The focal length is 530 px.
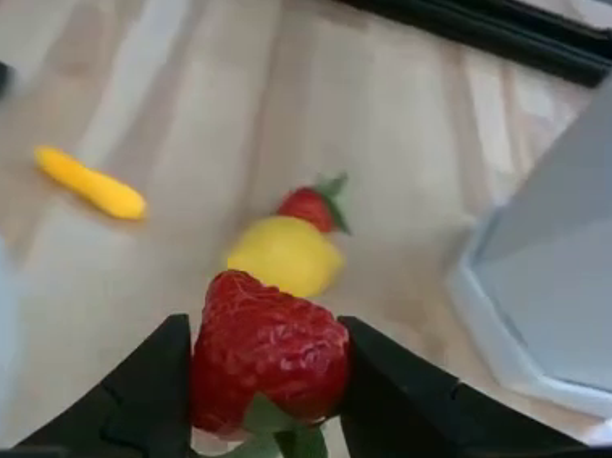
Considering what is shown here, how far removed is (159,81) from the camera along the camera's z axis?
0.33m

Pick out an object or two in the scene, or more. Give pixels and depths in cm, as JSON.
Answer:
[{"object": "red strawberry", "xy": [267, 357], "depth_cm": 8.9}, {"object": "yellow lemon", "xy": [286, 255], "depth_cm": 24.3}, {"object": "smaller strawberry", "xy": [312, 205], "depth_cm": 27.3}]

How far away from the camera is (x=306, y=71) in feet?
1.29

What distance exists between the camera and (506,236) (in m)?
0.29

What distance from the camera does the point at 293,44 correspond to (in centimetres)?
40.6

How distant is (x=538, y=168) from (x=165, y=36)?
0.25m

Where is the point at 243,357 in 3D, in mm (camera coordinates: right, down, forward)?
(-11, 22, 90)

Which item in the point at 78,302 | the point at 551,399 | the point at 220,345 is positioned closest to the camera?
the point at 220,345

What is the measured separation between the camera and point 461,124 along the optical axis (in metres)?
0.42

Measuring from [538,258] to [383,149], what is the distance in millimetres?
141

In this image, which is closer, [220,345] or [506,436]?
[506,436]

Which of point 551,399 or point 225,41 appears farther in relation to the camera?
point 225,41

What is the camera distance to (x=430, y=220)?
0.35m

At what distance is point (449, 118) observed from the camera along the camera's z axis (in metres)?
0.42

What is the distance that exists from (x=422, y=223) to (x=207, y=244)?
0.462ft

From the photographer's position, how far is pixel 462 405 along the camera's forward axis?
7.4 cm

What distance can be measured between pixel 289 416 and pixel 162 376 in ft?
0.09

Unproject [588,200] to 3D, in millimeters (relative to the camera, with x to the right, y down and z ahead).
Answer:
(114, -11, 235)
